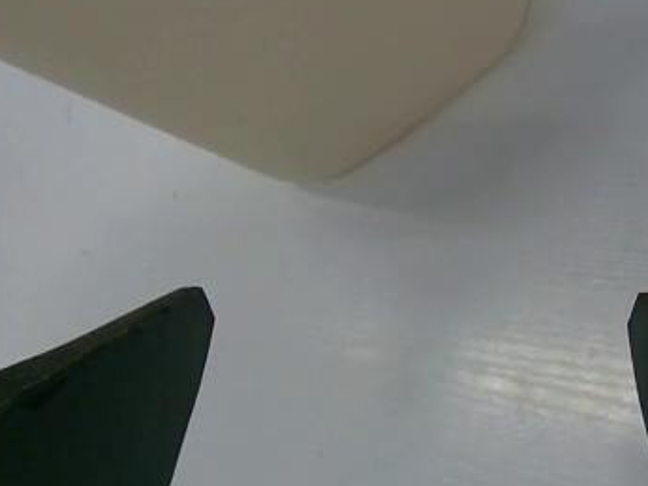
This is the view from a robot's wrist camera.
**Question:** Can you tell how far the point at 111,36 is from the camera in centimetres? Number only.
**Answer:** 26.3

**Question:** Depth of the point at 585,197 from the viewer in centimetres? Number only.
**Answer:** 31.0

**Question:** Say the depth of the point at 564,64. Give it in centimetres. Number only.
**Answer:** 33.3

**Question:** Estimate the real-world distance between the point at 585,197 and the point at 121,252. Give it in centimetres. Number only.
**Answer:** 28.9

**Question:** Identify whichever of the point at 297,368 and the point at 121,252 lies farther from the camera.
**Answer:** point at 121,252

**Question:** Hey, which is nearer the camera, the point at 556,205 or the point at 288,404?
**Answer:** point at 556,205

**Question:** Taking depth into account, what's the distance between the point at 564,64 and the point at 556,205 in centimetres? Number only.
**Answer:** 7.0

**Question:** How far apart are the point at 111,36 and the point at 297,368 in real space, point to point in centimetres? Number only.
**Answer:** 18.3

